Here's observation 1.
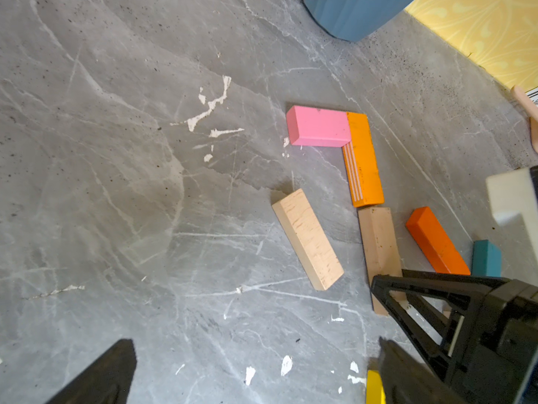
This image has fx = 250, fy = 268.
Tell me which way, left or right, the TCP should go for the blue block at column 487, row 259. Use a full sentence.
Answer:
The lateral correction needed for the blue block at column 487, row 259 is to the right.
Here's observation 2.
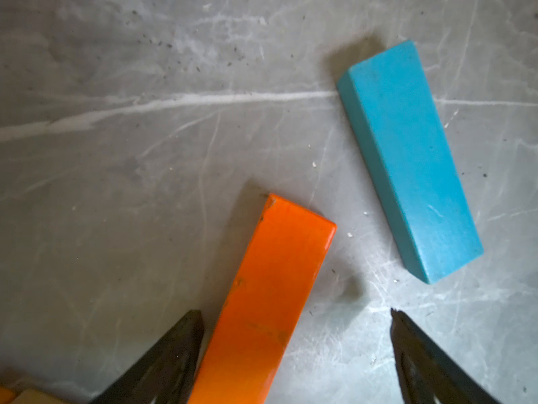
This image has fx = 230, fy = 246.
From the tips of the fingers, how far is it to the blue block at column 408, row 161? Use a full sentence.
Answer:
Measured from the fingertips, the blue block at column 408, row 161 is 7.9 cm away.
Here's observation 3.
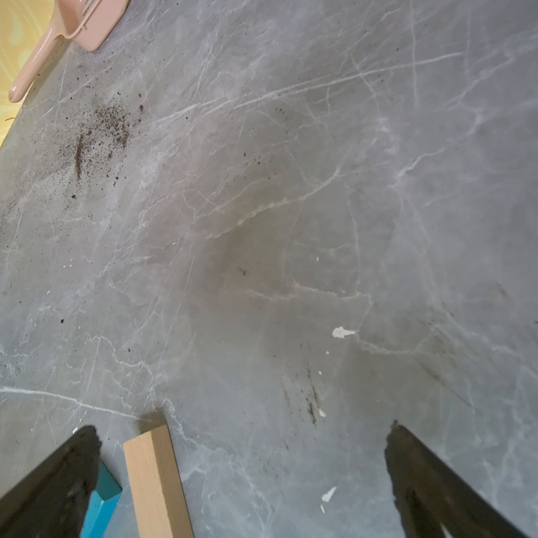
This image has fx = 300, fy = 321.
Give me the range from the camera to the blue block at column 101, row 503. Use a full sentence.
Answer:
The distance from the camera to the blue block at column 101, row 503 is 18.9 cm.
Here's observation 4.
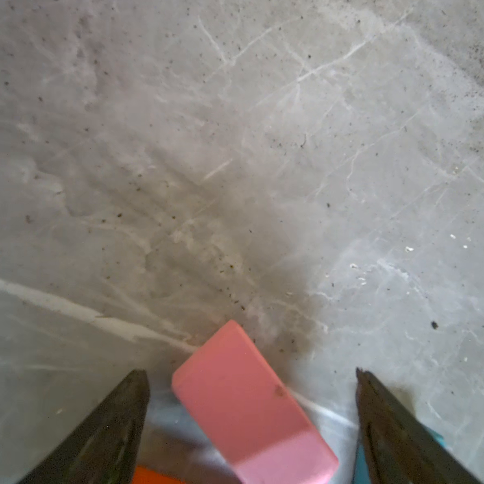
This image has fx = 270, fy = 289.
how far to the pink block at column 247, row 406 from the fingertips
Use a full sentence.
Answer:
The pink block at column 247, row 406 lies roughly 1.0 cm from the fingertips.
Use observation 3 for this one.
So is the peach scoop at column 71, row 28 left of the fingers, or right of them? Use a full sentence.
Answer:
Aligning the TCP with the peach scoop at column 71, row 28 requires a shift to the left.
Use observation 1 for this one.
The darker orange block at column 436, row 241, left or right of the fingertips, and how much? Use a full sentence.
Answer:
The lateral offset of the darker orange block at column 436, row 241 from the gripper fingertips is 19.3 cm right.
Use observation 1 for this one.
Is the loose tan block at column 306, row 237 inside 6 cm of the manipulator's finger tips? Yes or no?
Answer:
No.
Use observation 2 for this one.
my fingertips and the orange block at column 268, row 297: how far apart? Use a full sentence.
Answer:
The Euclidean distance from the gripper fingertips to the orange block at column 268, row 297 is 1.9 cm.
